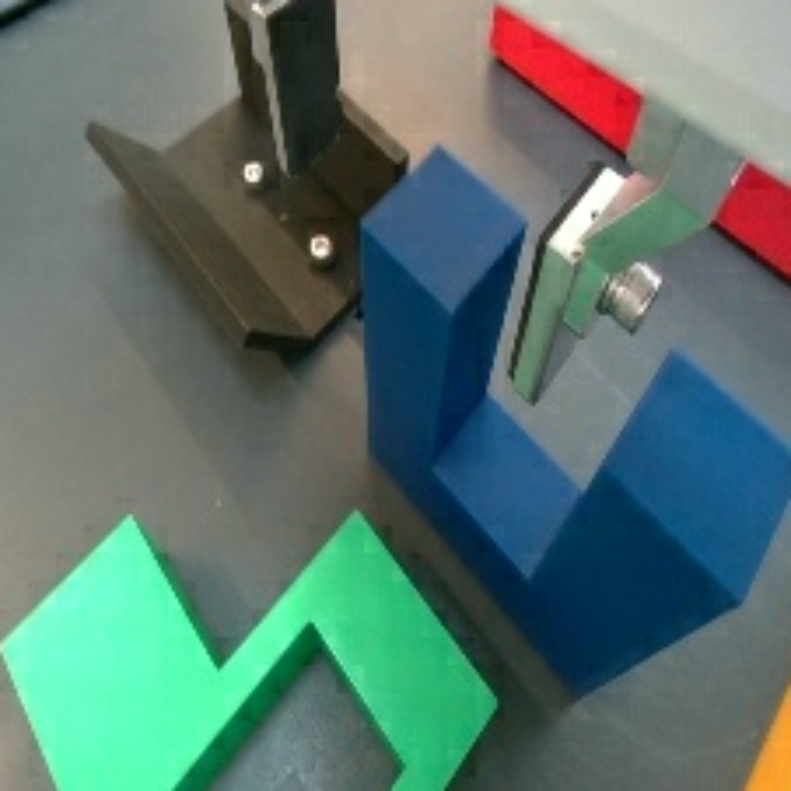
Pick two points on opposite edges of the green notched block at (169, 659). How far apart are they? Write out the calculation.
True size ≈ 13.5 cm
Edges: (5, 659), (463, 659)
Size in pixels = 463 - 5 = 458 px
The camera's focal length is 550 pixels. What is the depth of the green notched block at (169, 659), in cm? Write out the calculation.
Distance from the camera = focal length × true size / size in pixels = 550 × 13.5 / 458 = 16.2 cm
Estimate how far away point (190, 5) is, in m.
0.343
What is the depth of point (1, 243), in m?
0.264
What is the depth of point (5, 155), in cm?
28.8
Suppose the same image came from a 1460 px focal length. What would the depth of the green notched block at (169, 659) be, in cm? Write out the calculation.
Distance from the camera = focal length × true size / size in pixels = 1460 × 13.5 / 458 = 43.0 cm
